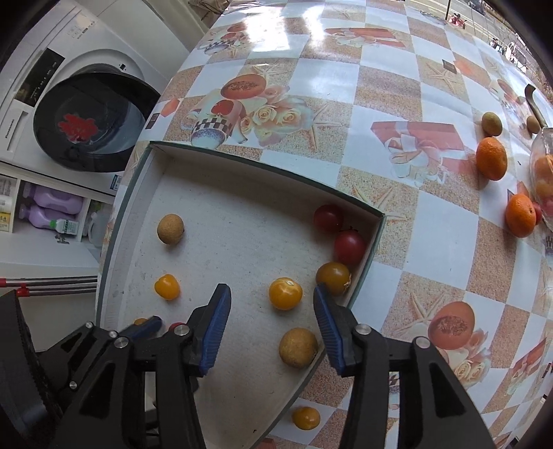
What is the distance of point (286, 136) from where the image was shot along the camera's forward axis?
0.166 m

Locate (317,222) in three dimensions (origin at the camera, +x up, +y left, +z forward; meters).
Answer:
(0.009, -0.030, 0.138)

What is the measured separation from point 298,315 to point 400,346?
0.085 metres

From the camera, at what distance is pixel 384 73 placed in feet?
0.476

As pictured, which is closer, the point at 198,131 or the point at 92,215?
the point at 198,131

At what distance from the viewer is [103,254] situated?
223 mm

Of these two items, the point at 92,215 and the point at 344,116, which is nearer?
the point at 344,116

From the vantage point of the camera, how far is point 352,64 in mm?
155

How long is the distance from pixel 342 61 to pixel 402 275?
0.706ft

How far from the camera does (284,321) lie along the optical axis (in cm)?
14.7

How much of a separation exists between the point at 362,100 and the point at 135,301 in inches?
11.98

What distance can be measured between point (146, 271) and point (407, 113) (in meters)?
0.293

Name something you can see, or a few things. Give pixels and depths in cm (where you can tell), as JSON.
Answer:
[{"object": "yellow tomato", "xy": [285, 293], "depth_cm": 13.5}, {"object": "tray", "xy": [366, 273]}]

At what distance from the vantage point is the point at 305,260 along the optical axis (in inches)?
5.87

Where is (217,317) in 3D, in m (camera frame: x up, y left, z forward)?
(-0.037, 0.024, 0.089)

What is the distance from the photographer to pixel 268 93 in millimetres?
176

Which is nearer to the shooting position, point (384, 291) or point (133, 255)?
point (384, 291)

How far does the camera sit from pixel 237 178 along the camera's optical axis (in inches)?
6.65
